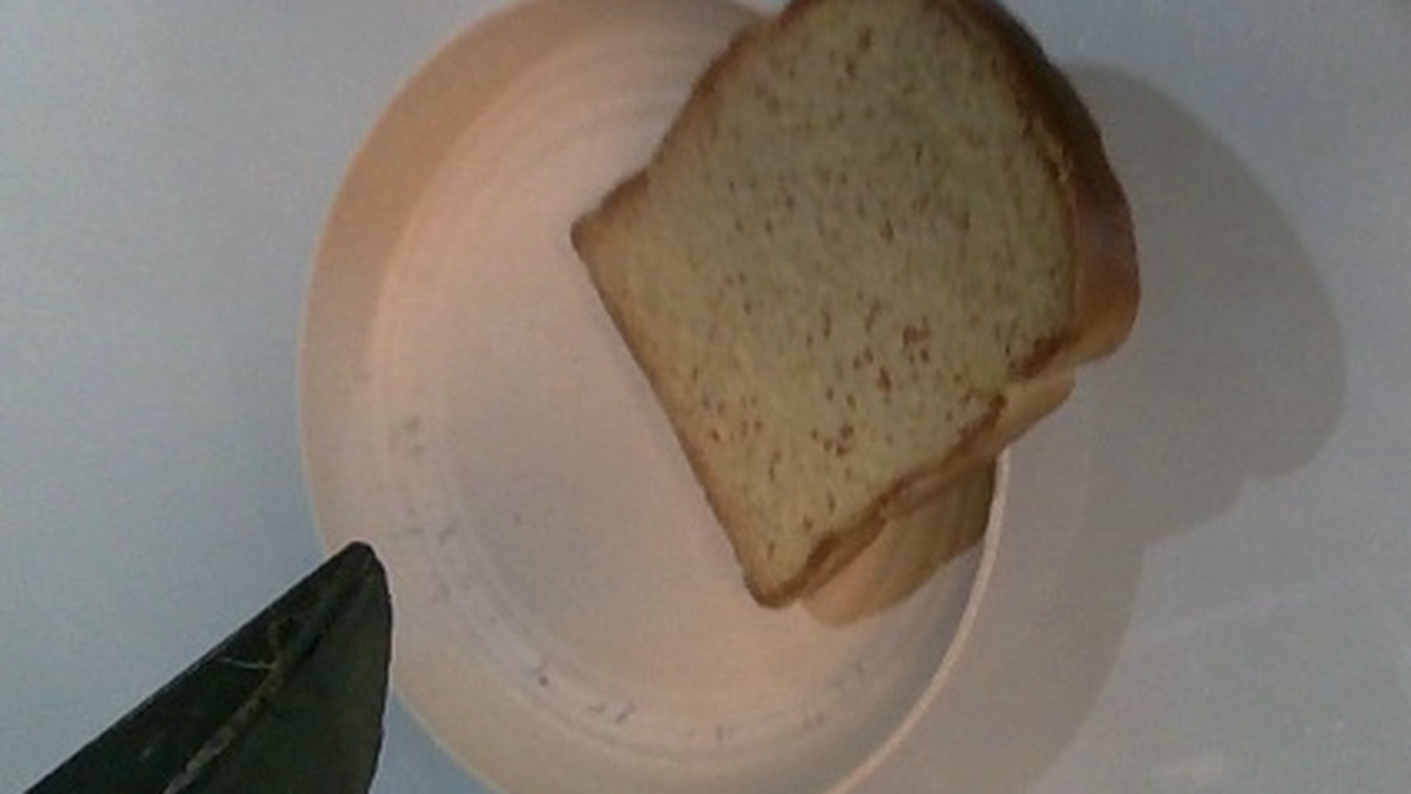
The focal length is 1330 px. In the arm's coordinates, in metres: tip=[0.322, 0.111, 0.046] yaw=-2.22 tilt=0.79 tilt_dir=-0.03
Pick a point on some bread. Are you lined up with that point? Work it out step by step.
Bread: pixel (858, 260)
Spot straight below the gripper: (1356, 498)
Offset right in the image: about -0.092 m
Offset up in the image: about 0.049 m
Image right, in the arm's axes = (cos(yaw), sin(yaw)) = (cos(-2.22), sin(-2.22)) = (-0.605, -0.797)
Image up, in the arm's axes = (-sin(yaw), cos(yaw)) = (0.797, -0.605)
Move = offset right * image right + offset up * image up = -0.092 * (-0.605, -0.797) + 0.049 * (0.797, -0.605) = (0.095, 0.044) m
Goal = tip + move = (0.322, 0.111) + (0.095, 0.044) = (0.417, 0.155) m
Distance to move = sqrt(0.095^2 + 0.044^2) = 0.105 m
Lined up (within 0.02 m)? 0.105 >= 0.02, so no
